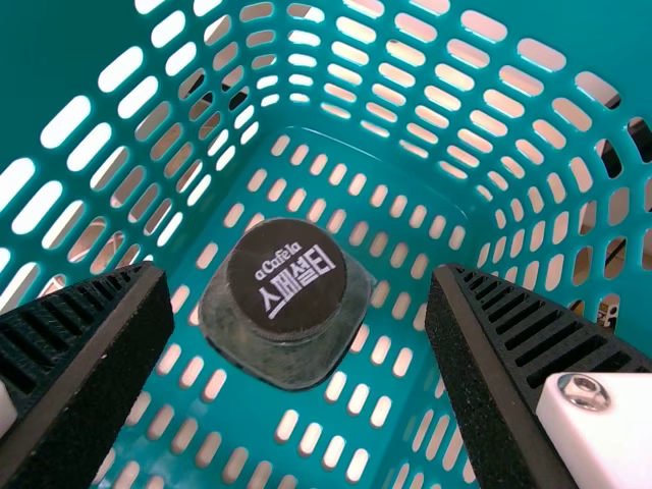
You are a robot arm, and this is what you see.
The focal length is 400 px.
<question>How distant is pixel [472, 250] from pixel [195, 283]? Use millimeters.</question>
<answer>Around 210 millimeters, point to point.</answer>
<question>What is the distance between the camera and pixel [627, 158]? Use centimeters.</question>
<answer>About 19.3 centimeters.</answer>
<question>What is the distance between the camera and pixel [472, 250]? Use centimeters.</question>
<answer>It's roughly 30.9 centimeters from the lens.</answer>
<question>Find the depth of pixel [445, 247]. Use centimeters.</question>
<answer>It's 31.5 centimeters away.</answer>
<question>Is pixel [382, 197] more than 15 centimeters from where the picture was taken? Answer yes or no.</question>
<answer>yes</answer>
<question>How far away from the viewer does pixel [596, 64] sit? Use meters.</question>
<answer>That's 0.195 meters.</answer>
